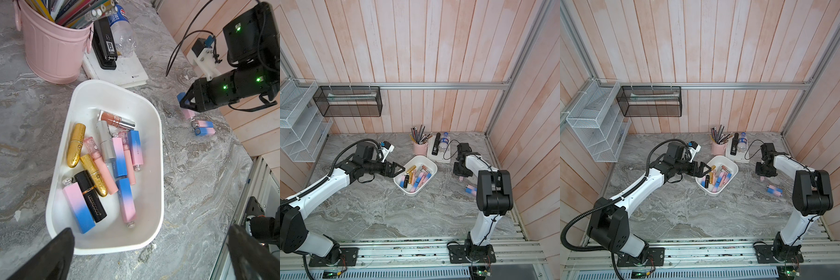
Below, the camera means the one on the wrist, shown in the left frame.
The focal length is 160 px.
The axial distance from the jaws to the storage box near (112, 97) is 24.1 cm.
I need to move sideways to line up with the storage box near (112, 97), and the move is 7.5 cm left.
